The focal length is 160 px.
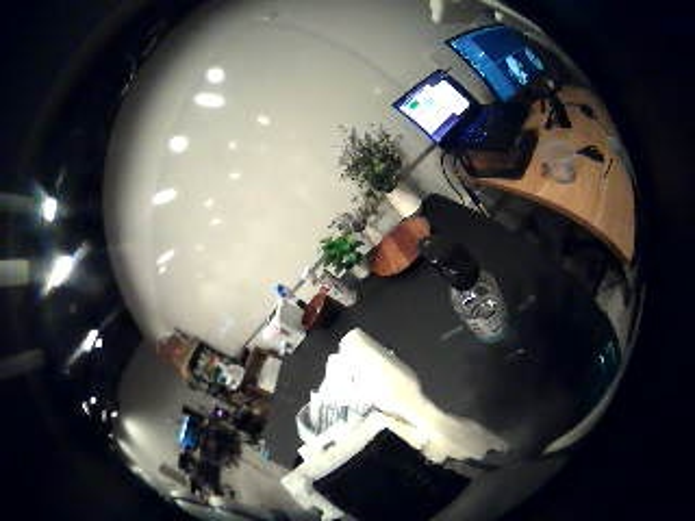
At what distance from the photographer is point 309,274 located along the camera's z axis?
75.1cm

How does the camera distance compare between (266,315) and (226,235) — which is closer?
(226,235)

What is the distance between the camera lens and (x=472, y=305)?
156mm

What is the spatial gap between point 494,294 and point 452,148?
515 mm

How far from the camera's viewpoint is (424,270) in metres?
0.456

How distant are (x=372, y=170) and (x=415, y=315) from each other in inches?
19.19

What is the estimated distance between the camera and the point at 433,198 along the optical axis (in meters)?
0.640

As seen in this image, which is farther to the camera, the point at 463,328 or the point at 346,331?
the point at 346,331

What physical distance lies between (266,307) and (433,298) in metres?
1.140

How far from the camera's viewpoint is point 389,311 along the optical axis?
46.9cm

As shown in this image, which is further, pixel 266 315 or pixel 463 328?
pixel 266 315

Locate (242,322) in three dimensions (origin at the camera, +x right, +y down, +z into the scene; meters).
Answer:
(-0.915, 0.572, 1.244)

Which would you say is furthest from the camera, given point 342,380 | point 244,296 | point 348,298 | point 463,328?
point 244,296

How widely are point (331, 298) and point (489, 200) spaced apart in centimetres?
99.1

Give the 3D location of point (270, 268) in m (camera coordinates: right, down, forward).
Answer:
(-0.460, 0.062, 0.951)

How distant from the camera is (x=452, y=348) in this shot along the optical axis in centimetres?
25.8

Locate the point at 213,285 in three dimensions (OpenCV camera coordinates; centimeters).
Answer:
(-102.1, 21.4, 104.7)

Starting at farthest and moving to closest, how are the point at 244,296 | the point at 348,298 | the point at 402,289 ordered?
1. the point at 244,296
2. the point at 348,298
3. the point at 402,289

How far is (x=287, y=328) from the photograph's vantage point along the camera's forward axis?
2.462 ft

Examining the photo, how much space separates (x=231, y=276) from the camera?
996 mm

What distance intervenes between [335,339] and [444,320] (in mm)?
417

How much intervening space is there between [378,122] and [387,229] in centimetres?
50.6

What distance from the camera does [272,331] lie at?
29.39 inches
